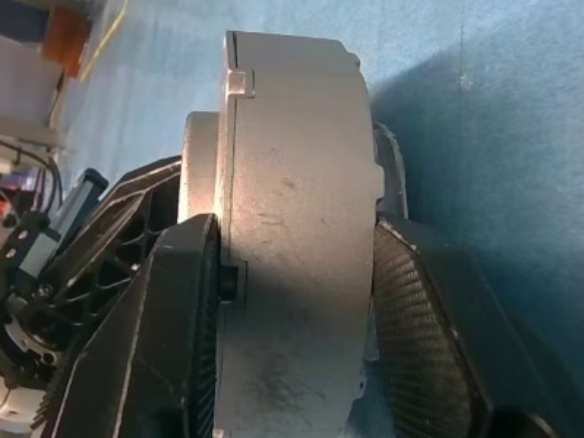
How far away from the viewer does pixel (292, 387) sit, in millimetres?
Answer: 101
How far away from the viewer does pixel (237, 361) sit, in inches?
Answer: 3.8
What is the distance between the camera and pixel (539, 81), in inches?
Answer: 4.4
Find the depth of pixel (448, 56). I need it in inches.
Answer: 5.4
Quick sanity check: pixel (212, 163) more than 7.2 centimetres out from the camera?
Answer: Yep.
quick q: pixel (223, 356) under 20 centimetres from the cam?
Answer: Yep.
